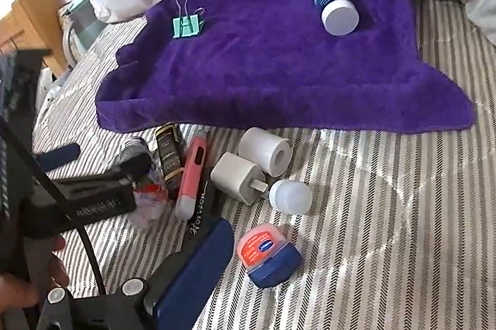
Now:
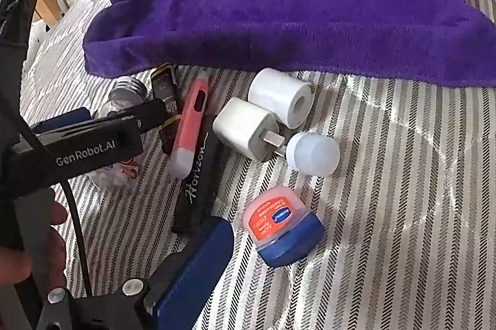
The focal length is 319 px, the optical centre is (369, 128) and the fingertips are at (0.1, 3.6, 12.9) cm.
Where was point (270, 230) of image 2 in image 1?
[258, 257]
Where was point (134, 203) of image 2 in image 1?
[147, 240]
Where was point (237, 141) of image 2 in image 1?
[231, 188]
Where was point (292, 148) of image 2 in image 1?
[274, 193]
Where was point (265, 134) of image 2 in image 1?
[252, 182]
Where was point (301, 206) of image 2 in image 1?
[282, 239]
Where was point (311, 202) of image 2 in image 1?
[291, 236]
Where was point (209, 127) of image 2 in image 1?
[207, 177]
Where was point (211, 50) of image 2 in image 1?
[206, 112]
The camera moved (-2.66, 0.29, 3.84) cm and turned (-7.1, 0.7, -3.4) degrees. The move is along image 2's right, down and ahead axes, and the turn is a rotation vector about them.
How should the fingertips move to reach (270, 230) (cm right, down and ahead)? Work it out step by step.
Match in image 1: (258, 257)
Lens distortion: too large to triangulate
Estimated depth ~ 14.5 cm
Right of the camera ~ -4.8 cm
Down from the camera ~ 4.9 cm
Offset = (right, down, depth) - fingertips = (-4.8, 4.9, 14.5) - (0.1, 3.6, 12.9) = (-4.9, 1.3, 1.6) cm
Between the fingers? maybe
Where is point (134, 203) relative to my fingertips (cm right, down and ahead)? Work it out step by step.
Match in image 1: (147, 240)
Lens distortion: too large to triangulate
Estimated depth ~ 16.8 cm
Right of the camera ~ -15.8 cm
Down from the camera ~ 5.1 cm
Offset = (right, down, depth) - fingertips = (-15.8, 5.1, 16.8) - (0.1, 3.6, 12.9) = (-15.9, 1.5, 3.9) cm
Between the fingers? no
